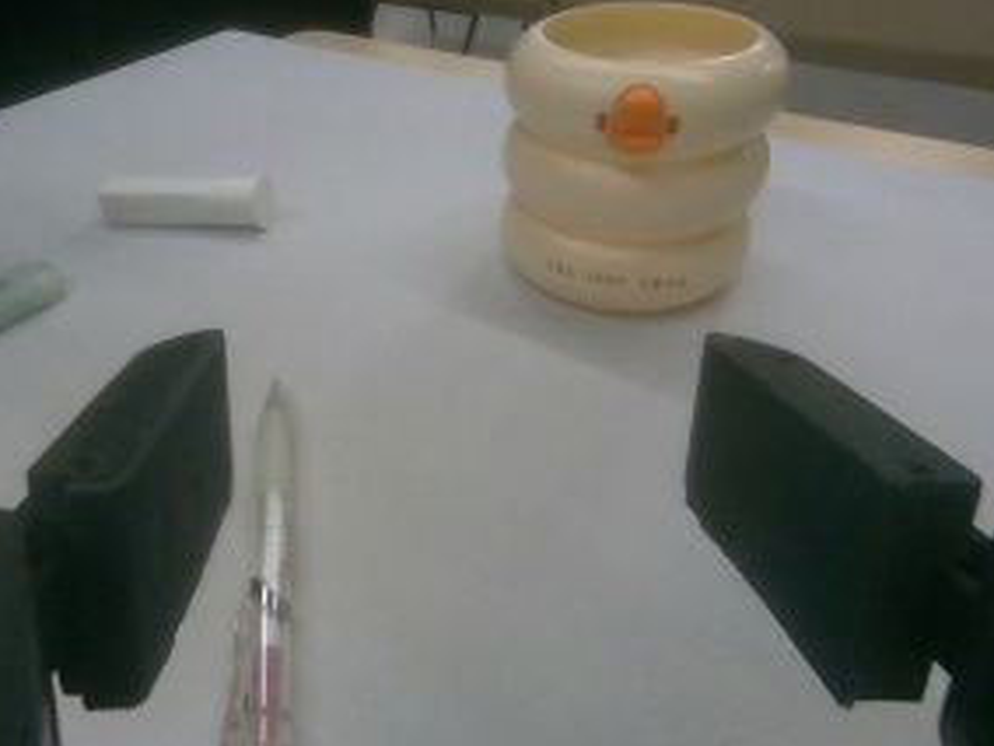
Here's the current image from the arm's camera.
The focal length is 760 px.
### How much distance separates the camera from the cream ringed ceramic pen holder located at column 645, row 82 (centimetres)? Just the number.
25.2

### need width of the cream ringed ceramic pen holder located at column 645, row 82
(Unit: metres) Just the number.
0.098

